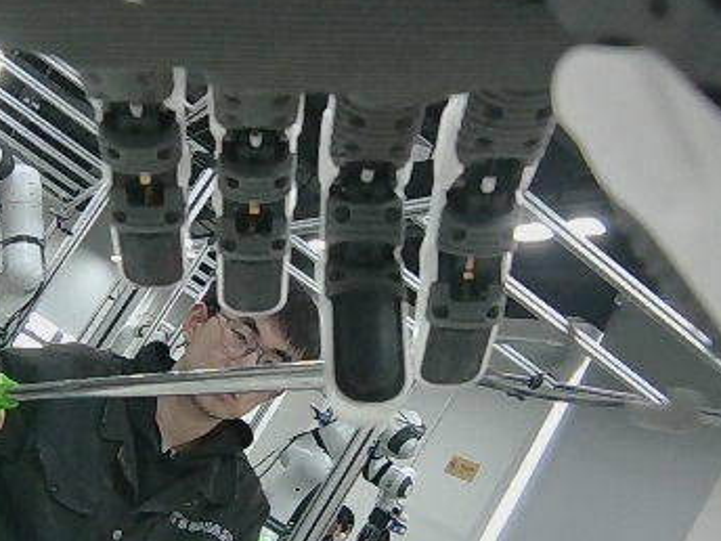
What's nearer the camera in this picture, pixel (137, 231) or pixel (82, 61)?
Going with pixel (82, 61).
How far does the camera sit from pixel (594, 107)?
Looks like 105 millimeters.
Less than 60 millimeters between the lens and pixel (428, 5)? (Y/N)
N
